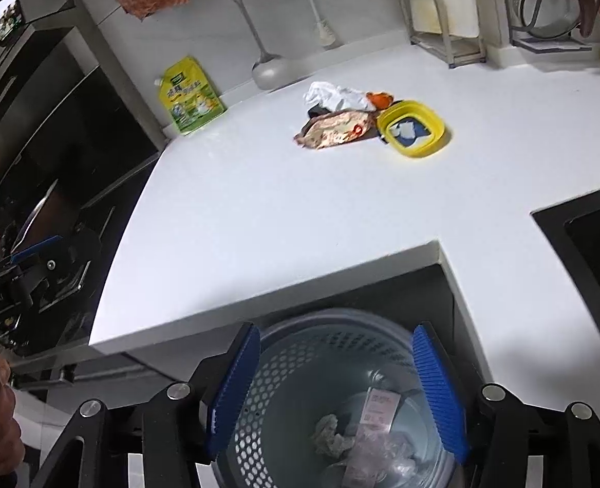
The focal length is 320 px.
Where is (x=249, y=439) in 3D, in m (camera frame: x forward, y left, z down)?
(0.339, 0.070, 0.243)

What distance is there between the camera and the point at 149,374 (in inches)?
19.81

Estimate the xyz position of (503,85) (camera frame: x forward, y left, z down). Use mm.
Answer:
(376, -311, -258)

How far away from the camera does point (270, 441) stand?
1.226 feet

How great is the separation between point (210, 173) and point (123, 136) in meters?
0.373

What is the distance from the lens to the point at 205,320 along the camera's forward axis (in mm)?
334

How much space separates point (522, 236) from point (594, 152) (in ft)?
0.581

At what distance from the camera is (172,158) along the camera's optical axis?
0.667m

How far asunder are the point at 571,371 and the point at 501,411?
16.3 centimetres

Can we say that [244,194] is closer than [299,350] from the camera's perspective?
No

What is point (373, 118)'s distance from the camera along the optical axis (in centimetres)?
37.5

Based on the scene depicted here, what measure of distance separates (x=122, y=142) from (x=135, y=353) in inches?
21.11

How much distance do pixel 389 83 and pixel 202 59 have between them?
44.6 cm

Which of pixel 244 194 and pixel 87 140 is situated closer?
pixel 244 194

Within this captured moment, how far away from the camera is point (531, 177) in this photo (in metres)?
0.255

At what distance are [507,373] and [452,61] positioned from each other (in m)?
0.521

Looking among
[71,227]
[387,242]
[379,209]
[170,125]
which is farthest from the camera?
[170,125]

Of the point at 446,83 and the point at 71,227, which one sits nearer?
the point at 446,83

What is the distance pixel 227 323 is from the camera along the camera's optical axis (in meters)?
0.340

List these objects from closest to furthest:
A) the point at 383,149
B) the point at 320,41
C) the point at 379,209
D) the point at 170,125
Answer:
the point at 379,209
the point at 383,149
the point at 320,41
the point at 170,125

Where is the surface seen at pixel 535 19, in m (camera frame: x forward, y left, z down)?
(0.289, -0.345, -0.357)

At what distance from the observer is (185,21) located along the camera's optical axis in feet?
1.841

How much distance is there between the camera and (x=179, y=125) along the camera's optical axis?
720 mm
